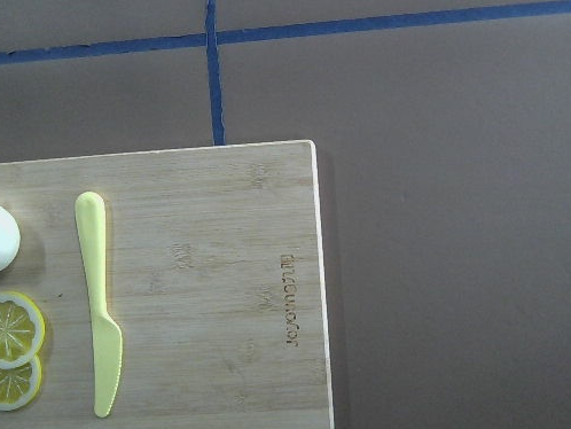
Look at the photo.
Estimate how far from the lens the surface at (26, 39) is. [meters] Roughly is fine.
~0.43 m
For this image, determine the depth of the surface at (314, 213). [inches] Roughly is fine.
~16 in
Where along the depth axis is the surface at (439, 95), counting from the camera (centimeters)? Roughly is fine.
~40 cm
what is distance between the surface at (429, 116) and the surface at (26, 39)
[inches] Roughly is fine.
~13 in
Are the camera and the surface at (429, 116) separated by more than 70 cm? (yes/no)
No
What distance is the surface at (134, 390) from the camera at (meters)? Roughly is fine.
~0.42 m
